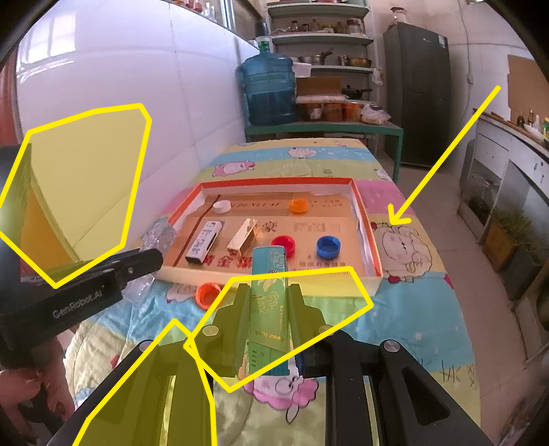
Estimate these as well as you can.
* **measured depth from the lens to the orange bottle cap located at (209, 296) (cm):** 22.7
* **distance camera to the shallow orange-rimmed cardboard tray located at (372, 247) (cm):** 22.5
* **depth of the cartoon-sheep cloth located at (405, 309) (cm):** 18.4
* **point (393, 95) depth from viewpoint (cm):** 142.0
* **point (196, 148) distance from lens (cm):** 56.0
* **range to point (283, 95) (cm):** 88.9
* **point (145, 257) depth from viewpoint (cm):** 14.4
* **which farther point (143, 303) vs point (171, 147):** point (171, 147)
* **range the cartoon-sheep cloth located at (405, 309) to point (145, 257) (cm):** 25.2
